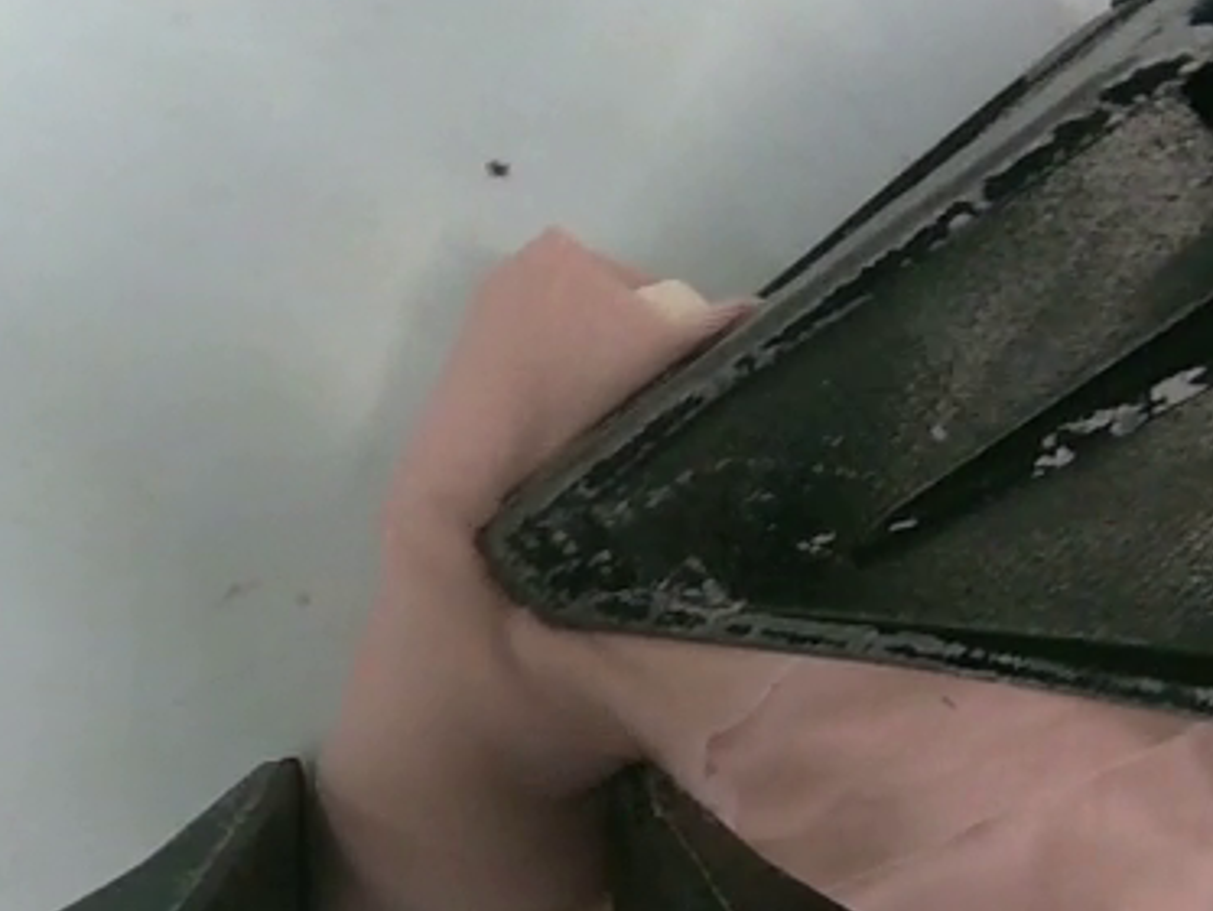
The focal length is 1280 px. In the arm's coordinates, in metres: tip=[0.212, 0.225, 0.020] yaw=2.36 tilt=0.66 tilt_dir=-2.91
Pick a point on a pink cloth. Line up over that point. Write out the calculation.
Pink cloth: pixel (1042, 841)
Where the gripper would land: (450, 783)
Offset right in the picture ≈ 0.084 m
Offset up in the picture ≈ -0.019 m
Picture right, in the arm's axes = (cos(yaw), sin(yaw)) = (cos(2.36), sin(2.36)) = (-0.710, 0.704)
Picture up, in the arm's axes = (-sin(yaw), cos(yaw)) = (-0.704, -0.710)
Move = offset right × picture right + offset up × picture up = 0.084 × (-0.710, 0.704) + (-0.019) × (-0.704, -0.710) = (-0.046, 0.073) m
New position = tip + move = (0.212, 0.225) + (-0.046, 0.073) = (0.166, 0.298) m
Length of the move = √((-0.046)² + 0.073²) = 0.086 m
Already lined up (within 0.02 m)? 0.086 ≥ 0.02, so no
